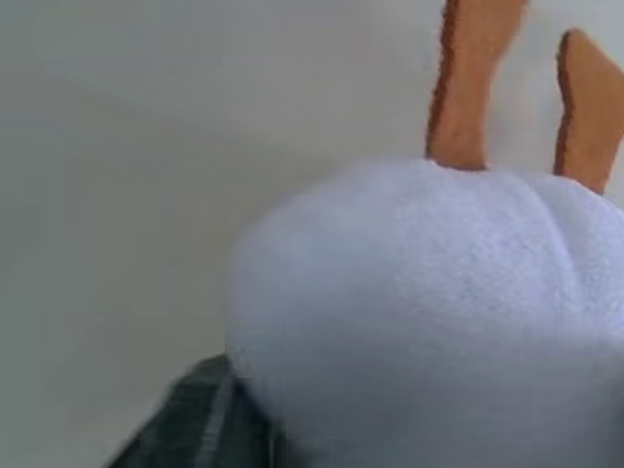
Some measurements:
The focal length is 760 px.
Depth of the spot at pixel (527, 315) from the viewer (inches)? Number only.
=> 3.3
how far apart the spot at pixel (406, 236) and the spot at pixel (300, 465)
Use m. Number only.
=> 0.028
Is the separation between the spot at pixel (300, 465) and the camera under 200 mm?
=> Yes
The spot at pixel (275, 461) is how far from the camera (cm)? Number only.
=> 8.6
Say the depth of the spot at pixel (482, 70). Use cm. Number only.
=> 9.8
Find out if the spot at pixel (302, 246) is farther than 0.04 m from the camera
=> Yes
